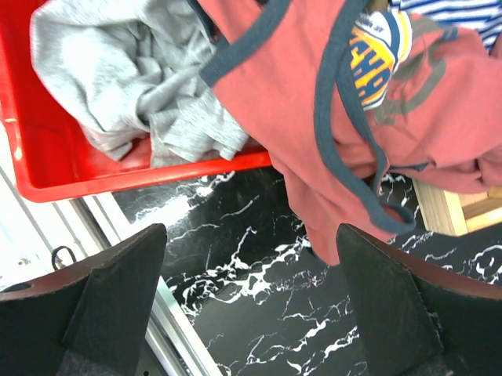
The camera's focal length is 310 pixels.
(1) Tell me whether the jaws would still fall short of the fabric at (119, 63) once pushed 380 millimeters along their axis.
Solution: no
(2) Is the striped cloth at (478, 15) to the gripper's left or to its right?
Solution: I'd say right.
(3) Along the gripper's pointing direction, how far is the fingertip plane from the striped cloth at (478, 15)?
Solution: About 201 millimeters.
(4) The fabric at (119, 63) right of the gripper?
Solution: no
